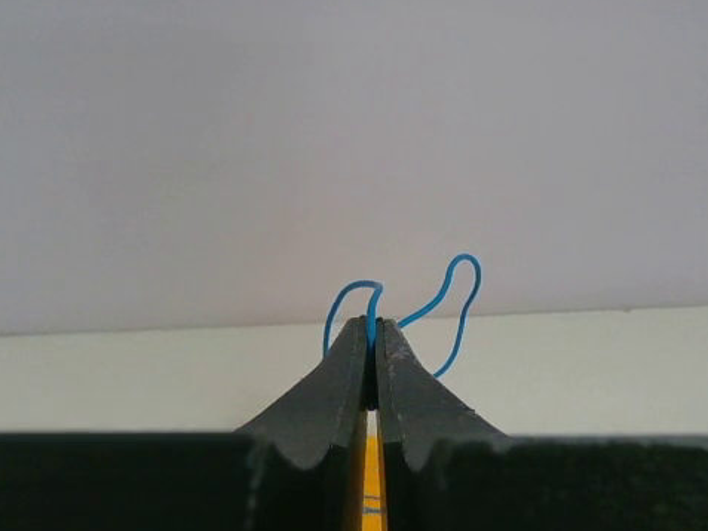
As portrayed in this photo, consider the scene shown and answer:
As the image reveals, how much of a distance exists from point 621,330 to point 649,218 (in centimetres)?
16.5

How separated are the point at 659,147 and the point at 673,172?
3.7 centimetres

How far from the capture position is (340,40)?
0.33 m

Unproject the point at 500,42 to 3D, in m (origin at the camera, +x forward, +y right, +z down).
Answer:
(0.339, 0.087, -0.132)

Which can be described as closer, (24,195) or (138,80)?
(138,80)

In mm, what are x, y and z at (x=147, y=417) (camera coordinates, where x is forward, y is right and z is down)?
(523, -183, 135)

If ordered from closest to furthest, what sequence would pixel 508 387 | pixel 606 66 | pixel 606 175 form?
pixel 606 66 → pixel 606 175 → pixel 508 387

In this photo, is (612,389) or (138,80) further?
(612,389)

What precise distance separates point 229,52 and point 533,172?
237 mm

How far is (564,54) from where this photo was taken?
0.35 metres

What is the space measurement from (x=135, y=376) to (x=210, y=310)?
0.09 meters

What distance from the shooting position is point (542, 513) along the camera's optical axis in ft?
0.10

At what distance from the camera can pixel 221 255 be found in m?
0.48

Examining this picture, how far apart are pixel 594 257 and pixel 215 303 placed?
0.36 m

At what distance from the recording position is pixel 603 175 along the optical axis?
44.5cm

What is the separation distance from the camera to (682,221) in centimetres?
50.6

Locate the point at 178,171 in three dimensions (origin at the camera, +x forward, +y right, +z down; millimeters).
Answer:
(402, -119, -64)

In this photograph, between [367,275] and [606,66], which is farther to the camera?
[367,275]

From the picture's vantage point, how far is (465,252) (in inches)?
20.23

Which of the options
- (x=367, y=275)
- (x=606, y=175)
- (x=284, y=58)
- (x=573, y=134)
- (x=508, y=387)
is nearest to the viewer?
(x=284, y=58)

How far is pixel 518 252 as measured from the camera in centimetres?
52.2

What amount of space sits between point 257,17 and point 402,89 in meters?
0.10

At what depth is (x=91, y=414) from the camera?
1.710 ft
